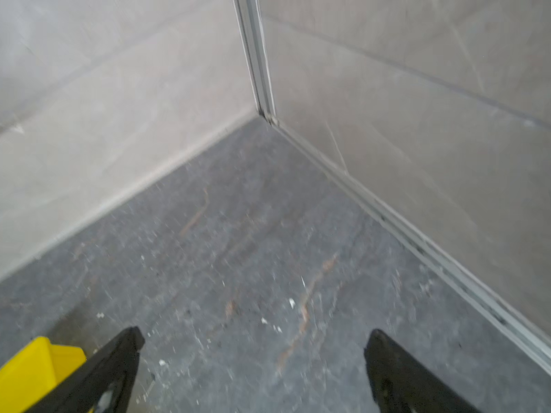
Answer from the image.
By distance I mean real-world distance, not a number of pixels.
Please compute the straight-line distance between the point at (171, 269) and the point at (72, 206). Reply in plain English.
The 3D distance between the point at (171, 269) and the point at (72, 206) comes to 28.2 cm.
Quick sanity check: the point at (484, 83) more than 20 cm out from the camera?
yep
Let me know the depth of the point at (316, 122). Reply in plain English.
In this image, the depth of the point at (316, 122) is roughly 46.6 cm.
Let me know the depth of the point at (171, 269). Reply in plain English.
The point at (171, 269) is at a depth of 38.8 cm.
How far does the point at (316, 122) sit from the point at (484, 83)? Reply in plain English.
The real-world distance between the point at (484, 83) and the point at (316, 122) is approximately 26.0 cm.
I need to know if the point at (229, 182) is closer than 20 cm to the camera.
nope
